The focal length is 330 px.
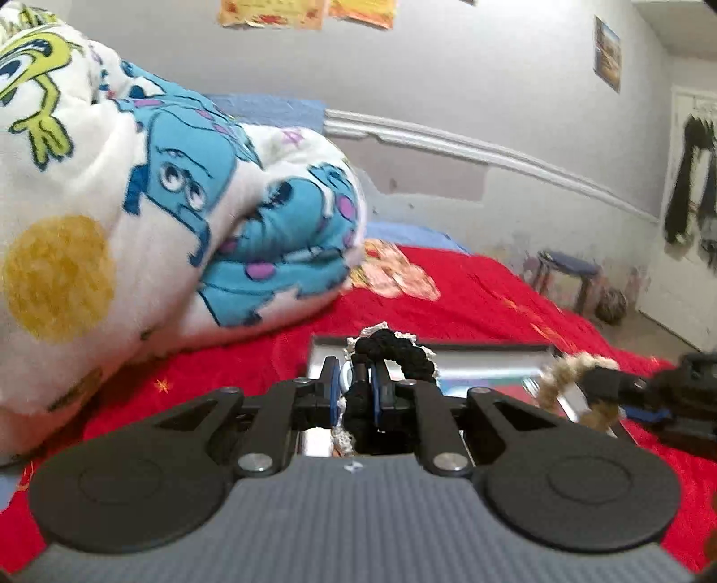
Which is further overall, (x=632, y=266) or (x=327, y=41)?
(x=632, y=266)

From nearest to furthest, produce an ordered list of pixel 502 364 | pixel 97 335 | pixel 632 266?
1. pixel 97 335
2. pixel 502 364
3. pixel 632 266

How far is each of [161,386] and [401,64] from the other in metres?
1.261

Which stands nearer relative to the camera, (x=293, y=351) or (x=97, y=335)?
(x=97, y=335)

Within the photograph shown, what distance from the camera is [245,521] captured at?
0.137ft

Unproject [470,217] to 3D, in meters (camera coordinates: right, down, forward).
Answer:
(0.508, -0.294, 1.371)

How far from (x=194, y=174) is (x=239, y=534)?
0.991ft

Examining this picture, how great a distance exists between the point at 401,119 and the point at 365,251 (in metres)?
0.696

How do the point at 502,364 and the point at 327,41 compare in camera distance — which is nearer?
the point at 502,364

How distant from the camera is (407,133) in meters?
1.168

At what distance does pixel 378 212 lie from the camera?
1261 millimetres

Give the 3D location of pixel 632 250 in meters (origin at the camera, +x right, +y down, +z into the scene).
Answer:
(2.100, -0.256, 1.849)

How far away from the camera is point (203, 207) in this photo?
0.278 m

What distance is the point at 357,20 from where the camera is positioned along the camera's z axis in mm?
939

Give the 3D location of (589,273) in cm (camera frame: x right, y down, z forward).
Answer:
(95.3, -4.5, 110.7)

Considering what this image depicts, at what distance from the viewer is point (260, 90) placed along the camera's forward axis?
975mm

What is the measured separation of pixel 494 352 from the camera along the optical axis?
380 millimetres

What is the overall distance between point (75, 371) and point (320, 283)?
1.000 feet

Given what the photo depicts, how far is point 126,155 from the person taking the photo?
19.9 centimetres

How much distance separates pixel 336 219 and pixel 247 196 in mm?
124

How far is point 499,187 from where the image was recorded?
1.354 m

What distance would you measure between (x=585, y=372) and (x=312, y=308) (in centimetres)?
33.6

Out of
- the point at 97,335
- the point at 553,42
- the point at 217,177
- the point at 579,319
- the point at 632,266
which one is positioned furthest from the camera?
the point at 632,266
